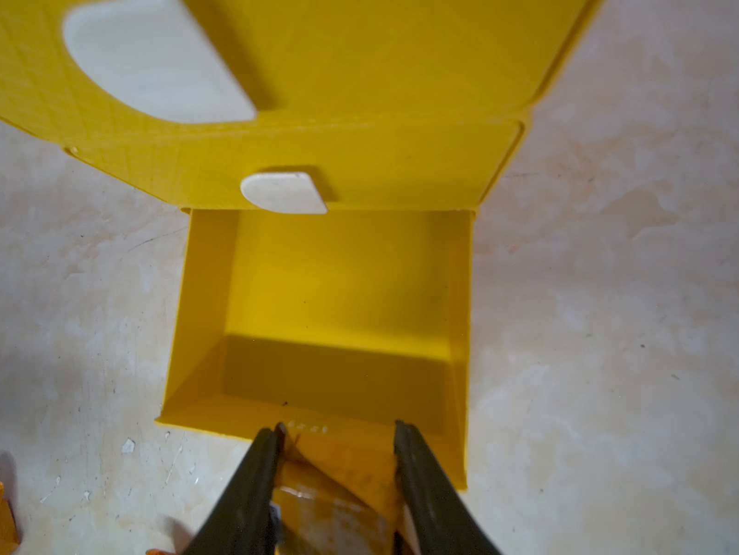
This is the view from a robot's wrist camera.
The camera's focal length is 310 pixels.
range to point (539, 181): 242 millimetres.
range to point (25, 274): 295 millimetres.
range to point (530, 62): 75 millimetres.
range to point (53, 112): 96 millimetres.
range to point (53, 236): 297 millimetres.
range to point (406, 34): 66 millimetres.
